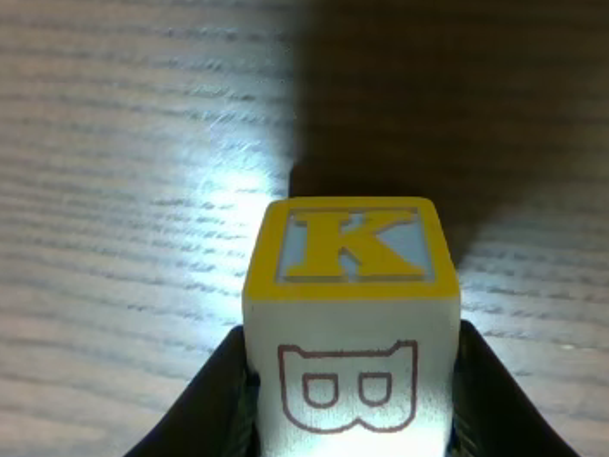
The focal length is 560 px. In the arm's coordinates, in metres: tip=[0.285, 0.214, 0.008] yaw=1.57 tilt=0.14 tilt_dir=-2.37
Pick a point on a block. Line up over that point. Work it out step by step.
Block: pixel (351, 295)
Going straight down, the gripper lands at: (342, 375)
Gap right in the picture ≈ 0.003 m
Gap up in the picture ≈ 0.024 m
Picture right, in the arm's axes = (cos(yaw), sin(yaw)) = (cos(1.57), sin(1.57)) = (0.001, 1.000)
Picture up, in the arm's axes = (-sin(yaw), cos(yaw)) = (-1.000, 0.001)
Move = gap right × picture right + gap up × picture up = 0.003 × (0.001, 1.000) + 0.024 × (-1.000, 0.001) = (-0.024, 0.003) m
Goal = tip + move = (0.285, 0.214) + (-0.024, 0.003) = (0.261, 0.217) m
Distance to move = √((-0.024)² + 0.003²) = 0.024 m
Lined up to begin with (within 0.02 m)? 0.024 ≥ 0.02, so no
